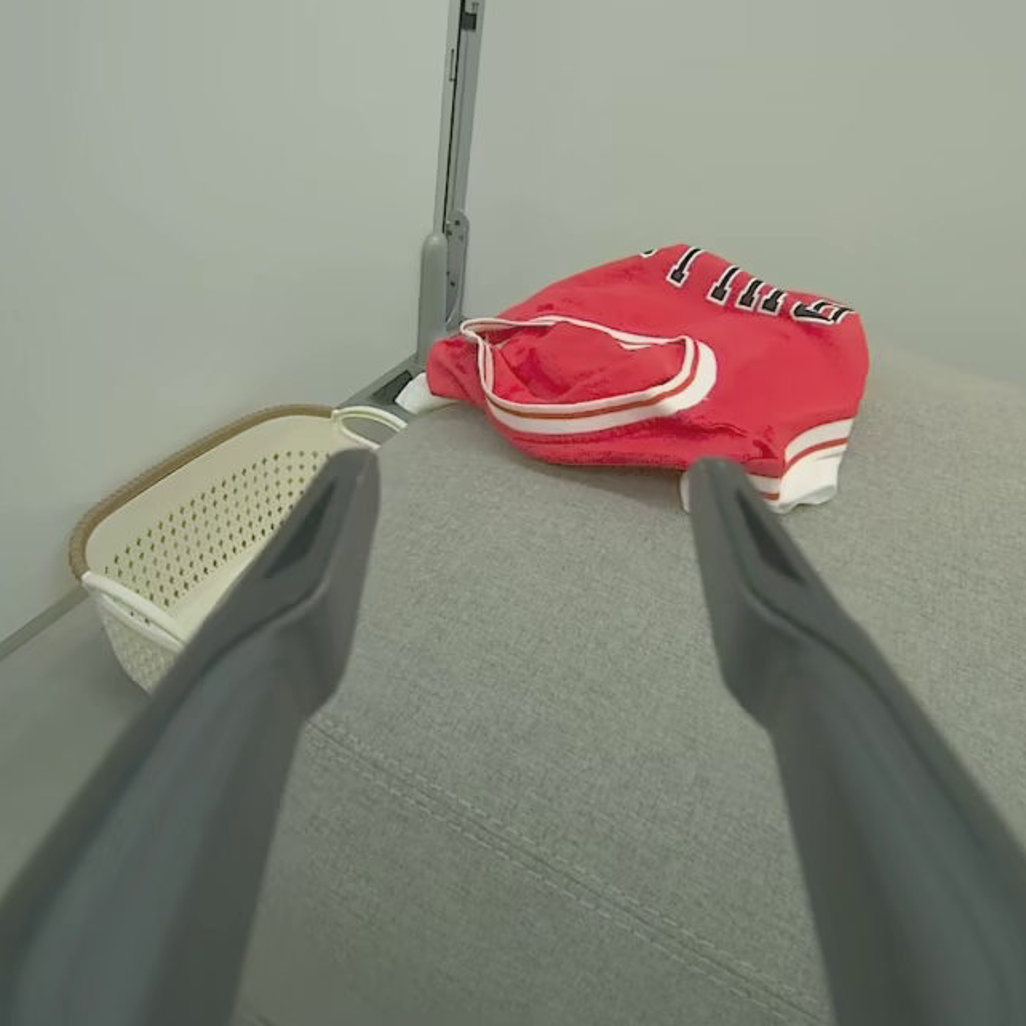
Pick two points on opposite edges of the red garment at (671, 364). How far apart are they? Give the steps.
Actual span ≈ 22.5 cm
Edges: (467, 322), (859, 403)
Span in the image = √((859 - 467)² + (403 - 322)²) = 400 px
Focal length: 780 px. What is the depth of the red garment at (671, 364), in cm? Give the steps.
Depth = focal length · actual span / span in the image = 780 · 22.5 / 400 = 43.9 cm
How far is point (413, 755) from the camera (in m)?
0.294
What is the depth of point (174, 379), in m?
0.681
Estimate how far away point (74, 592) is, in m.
0.645
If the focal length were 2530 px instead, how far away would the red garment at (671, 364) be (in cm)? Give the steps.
Depth = focal length · actual span / span in the image = 2530 · 22.5 / 400 = 142.3 cm
